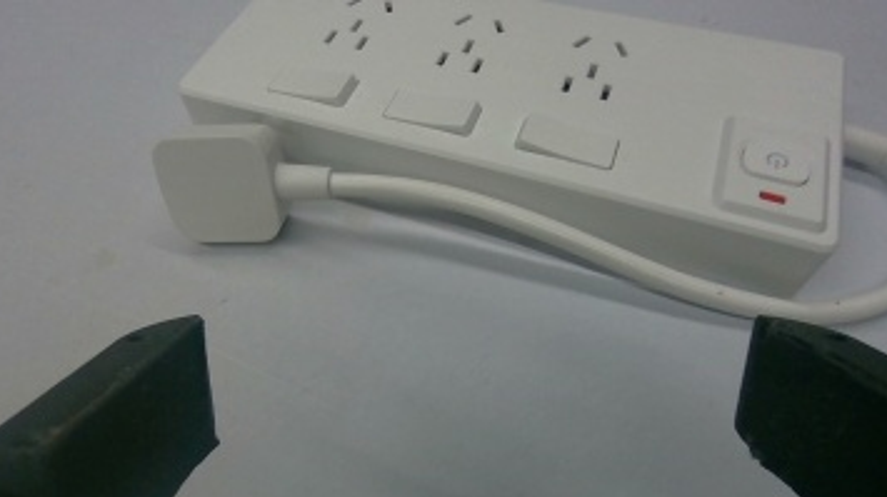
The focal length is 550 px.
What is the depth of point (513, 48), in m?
0.189
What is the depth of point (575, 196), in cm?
15.8
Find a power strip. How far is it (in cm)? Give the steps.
Pixel: (653, 131)
Endpoints: (195, 65), (837, 179)
Apparent span = √((837 − 195)² + (179 − 65)²) = 652 px
True span ≈ 21.1 cm
Depth = focal length × true span / apparent span = 550 × 21.1 / 652 = 17.8 cm
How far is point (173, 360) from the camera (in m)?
0.076
